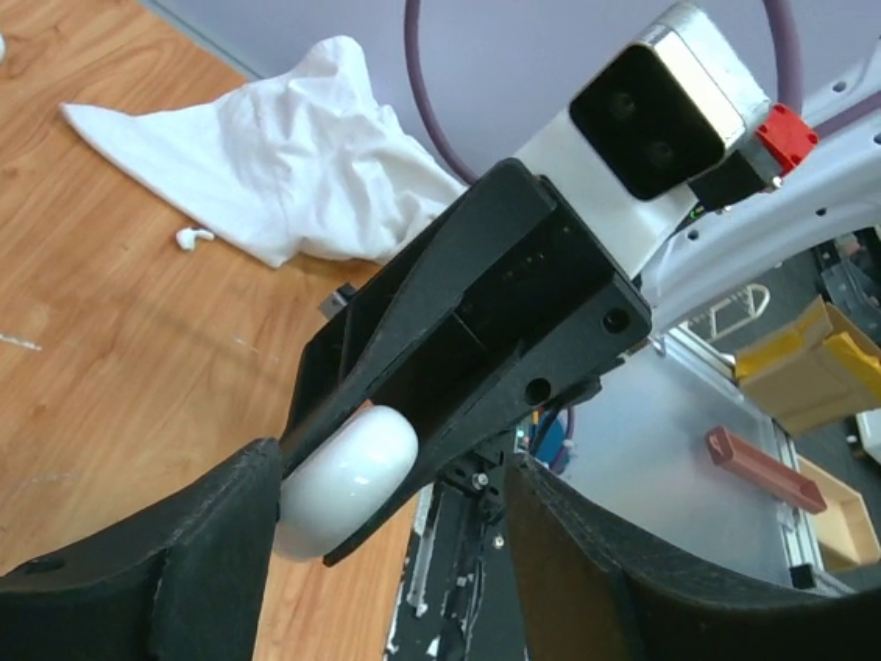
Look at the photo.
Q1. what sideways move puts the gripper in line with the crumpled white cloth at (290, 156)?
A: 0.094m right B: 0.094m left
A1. B

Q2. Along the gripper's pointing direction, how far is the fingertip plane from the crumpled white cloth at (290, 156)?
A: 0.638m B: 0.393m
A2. B

